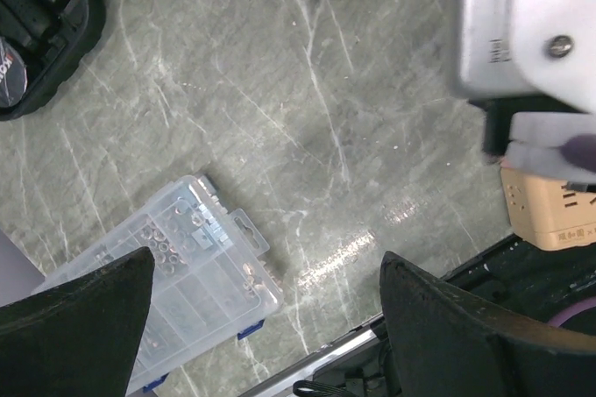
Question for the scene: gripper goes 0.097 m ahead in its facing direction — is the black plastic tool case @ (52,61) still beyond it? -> yes
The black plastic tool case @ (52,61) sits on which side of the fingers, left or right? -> left
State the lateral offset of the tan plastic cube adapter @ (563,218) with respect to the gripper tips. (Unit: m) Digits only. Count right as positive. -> +0.191
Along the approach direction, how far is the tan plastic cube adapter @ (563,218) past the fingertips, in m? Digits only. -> 0.075
